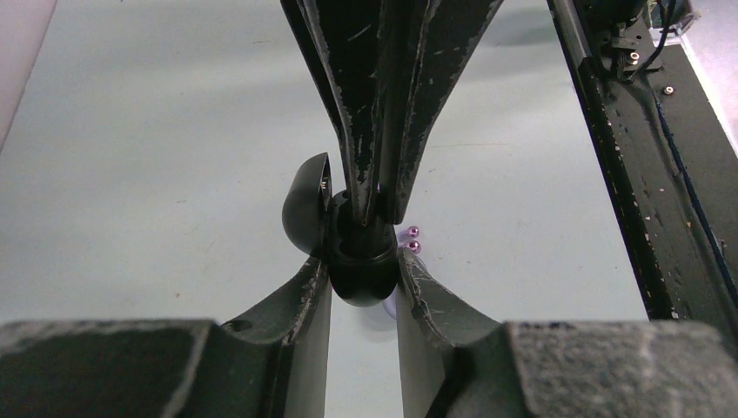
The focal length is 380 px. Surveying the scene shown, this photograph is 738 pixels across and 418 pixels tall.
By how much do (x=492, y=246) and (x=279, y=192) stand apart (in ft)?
0.768

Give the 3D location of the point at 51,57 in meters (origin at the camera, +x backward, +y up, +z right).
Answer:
(-0.511, 0.209, -0.441)

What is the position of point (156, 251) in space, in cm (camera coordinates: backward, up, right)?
(-39.7, -4.4, -22.9)

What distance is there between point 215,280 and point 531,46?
1.541 ft

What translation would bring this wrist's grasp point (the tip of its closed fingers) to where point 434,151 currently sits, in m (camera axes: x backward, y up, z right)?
(-0.276, 0.084, 0.073)

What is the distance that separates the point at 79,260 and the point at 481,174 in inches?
17.47

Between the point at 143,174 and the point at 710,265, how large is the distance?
1.986 feet

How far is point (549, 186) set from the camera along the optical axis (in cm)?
40.2

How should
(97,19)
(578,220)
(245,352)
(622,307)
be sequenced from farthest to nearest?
(97,19), (578,220), (622,307), (245,352)

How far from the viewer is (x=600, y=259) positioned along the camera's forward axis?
14.55 inches

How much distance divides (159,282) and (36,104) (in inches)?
12.52

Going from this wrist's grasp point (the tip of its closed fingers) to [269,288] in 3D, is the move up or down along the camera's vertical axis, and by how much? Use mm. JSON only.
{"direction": "down", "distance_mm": 60}

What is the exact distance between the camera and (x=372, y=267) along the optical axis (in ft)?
0.392

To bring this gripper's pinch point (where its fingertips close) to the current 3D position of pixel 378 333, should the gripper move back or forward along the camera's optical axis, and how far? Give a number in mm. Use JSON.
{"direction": "forward", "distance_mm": 204}

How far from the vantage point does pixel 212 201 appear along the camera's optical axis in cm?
41.5

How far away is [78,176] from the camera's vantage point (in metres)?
0.437

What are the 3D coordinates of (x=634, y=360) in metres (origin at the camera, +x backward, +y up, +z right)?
(-0.032, -0.013, 0.023)

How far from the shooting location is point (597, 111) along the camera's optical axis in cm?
44.0

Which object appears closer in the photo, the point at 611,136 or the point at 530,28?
the point at 611,136

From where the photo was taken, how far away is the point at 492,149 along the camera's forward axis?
16.65 inches

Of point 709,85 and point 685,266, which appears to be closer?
point 685,266

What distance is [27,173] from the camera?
0.442 meters

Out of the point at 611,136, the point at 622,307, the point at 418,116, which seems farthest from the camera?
the point at 611,136

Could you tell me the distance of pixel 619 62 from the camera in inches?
17.41

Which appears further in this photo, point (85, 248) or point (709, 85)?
point (709, 85)

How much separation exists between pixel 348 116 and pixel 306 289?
0.047 meters

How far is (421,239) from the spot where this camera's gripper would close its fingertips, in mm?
243
